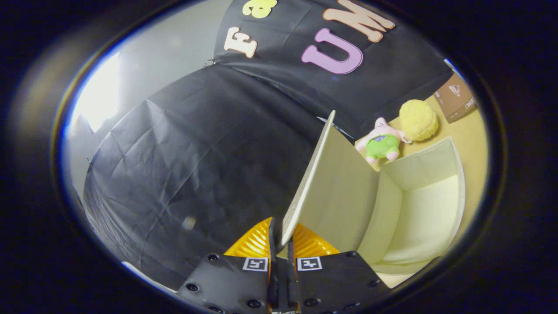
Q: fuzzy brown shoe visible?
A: No.
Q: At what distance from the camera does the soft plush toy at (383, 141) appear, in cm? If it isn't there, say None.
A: 42.2
